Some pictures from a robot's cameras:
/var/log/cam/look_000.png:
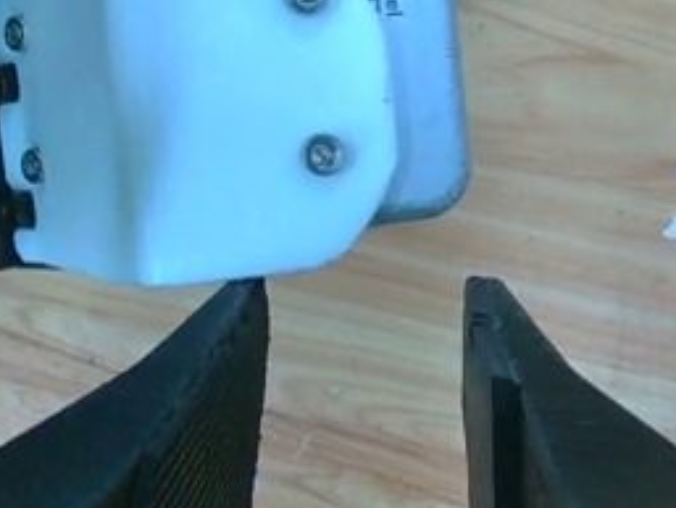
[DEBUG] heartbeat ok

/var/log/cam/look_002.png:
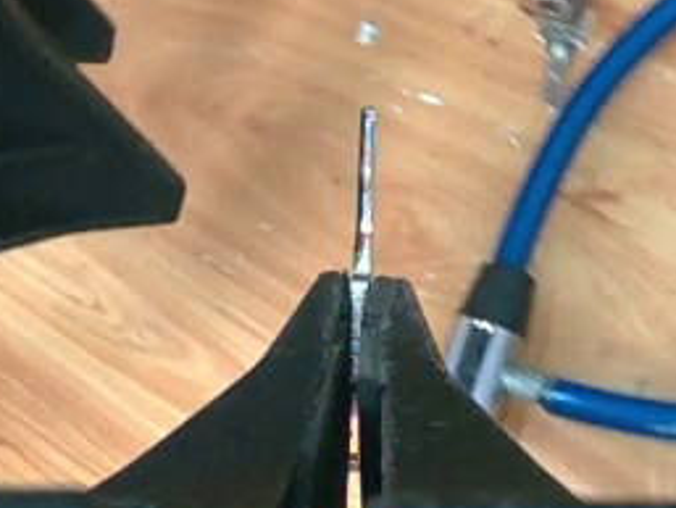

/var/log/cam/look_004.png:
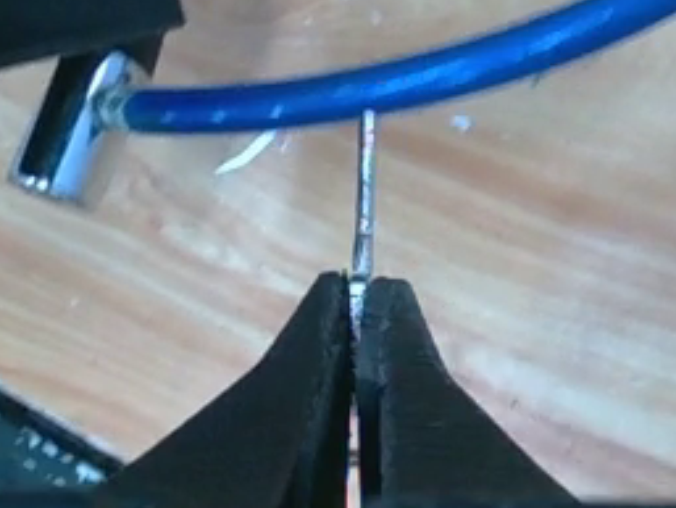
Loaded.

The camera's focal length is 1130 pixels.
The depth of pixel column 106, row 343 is 0.386 m.
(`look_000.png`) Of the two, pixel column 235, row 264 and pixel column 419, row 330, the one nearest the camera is pixel column 235, row 264.
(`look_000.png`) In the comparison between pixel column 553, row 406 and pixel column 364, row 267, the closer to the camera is pixel column 553, row 406.
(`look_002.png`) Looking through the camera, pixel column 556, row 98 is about 0.401 m away.
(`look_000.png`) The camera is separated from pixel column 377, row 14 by 0.141 m.
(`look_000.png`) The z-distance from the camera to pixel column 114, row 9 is 0.133 m.
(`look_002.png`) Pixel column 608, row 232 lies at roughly 0.380 m from the camera.
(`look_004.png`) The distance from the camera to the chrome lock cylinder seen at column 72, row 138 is 0.295 m.
